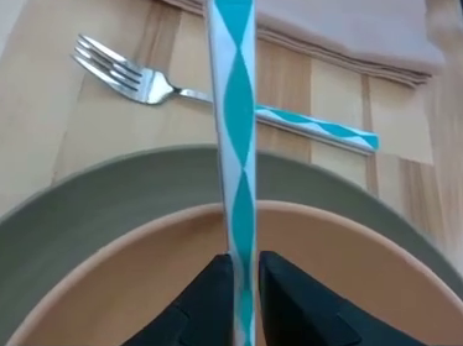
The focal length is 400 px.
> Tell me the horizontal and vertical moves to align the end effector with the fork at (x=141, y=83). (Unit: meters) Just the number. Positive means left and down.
[+0.047, -0.041]
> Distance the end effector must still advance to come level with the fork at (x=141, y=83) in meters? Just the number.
0.135
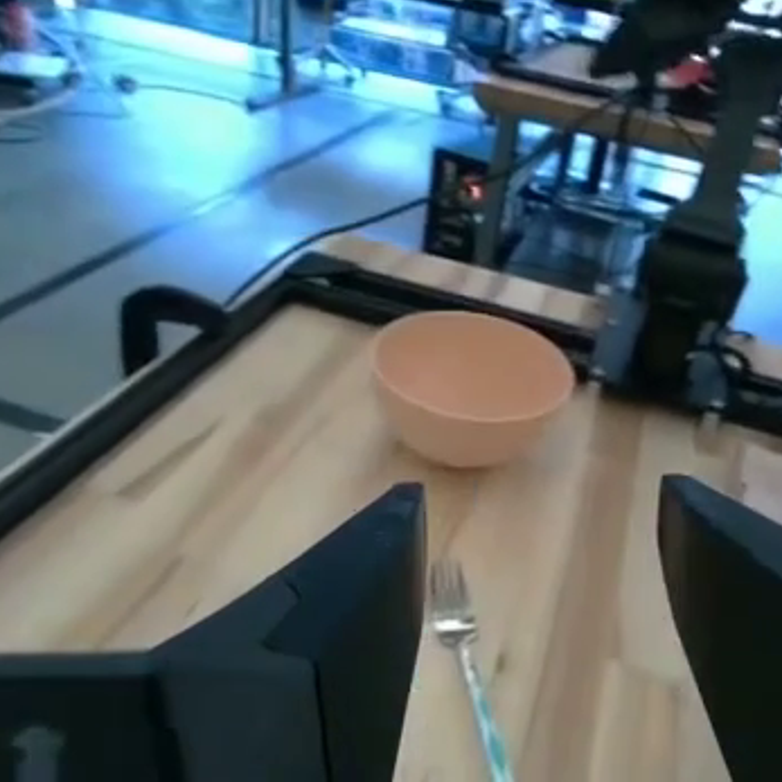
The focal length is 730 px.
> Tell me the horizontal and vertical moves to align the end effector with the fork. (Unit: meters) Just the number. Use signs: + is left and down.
[+0.023, +0.221]
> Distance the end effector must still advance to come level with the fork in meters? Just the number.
0.265
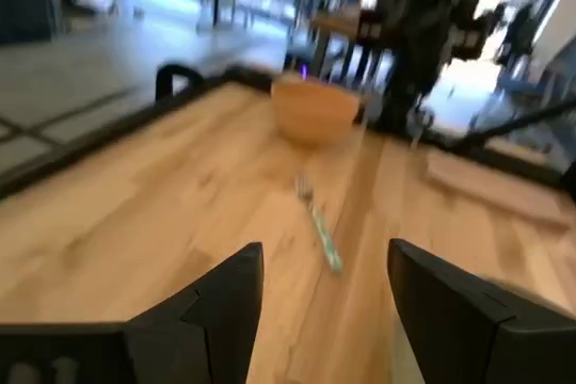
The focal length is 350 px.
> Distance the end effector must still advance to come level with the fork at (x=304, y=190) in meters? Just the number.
0.359
